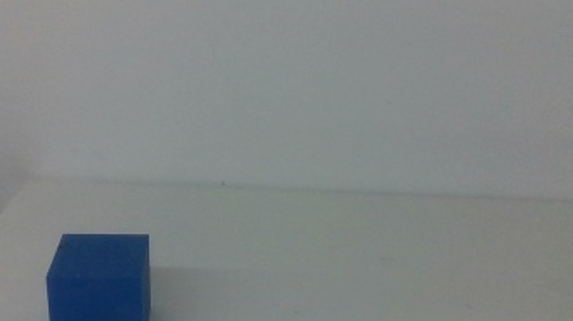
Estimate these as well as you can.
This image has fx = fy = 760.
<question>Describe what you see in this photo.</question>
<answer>A single blue cube sits on a pale, flat surface in the lower left of the view. Behind it is a plain, light grey or white wall. The rest of the surface is nearly bare, apart from a few faint marks.</answer>
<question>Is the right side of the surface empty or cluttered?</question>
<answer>Empty</answer>
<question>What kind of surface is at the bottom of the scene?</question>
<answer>A plain, pale flat surface</answer>
<question>How far back from the lens is the blue cube at (99, 293)? Use a full sentence.</question>
<answer>Along the camera's viewing axis, the blue cube at (99, 293) is 0.413 m out.</answer>
